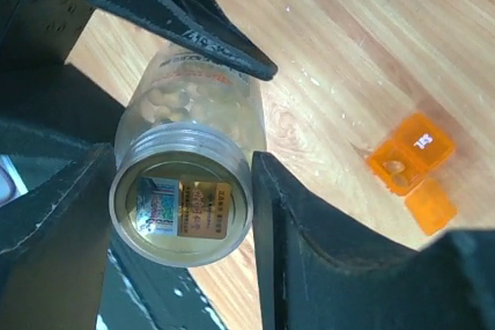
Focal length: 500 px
<question>lateral offset of the bottle at (191, 125) from the gripper fingers (m)? Return JSON. Count right as positive.</question>
<answer>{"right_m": 0.003}</answer>
